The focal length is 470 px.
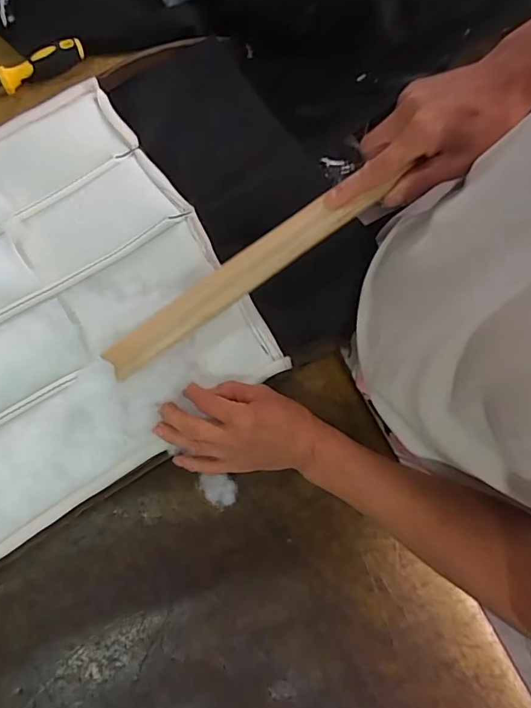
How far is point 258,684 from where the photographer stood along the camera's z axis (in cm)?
45.9

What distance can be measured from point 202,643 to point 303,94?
66.0 cm

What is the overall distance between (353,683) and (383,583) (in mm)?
96

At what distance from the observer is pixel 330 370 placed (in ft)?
1.770

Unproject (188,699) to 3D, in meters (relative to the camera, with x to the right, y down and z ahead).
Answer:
(-0.082, 0.330, 0.444)

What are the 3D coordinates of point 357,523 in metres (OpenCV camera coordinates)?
(0.079, 0.171, 0.509)

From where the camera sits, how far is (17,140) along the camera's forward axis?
19.02 inches

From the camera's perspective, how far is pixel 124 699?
42.8 cm

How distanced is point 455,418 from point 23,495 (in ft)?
1.219

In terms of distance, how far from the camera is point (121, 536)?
458 millimetres

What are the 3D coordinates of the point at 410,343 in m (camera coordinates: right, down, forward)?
(0.096, -0.007, 0.383)

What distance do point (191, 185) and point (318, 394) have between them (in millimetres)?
269

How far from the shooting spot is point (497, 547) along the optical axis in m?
0.395

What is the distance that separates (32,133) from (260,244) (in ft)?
0.989

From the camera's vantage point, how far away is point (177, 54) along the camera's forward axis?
1.863ft

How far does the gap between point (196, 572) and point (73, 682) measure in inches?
6.10

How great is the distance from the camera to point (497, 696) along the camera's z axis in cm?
50.9

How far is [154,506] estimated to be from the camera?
471mm
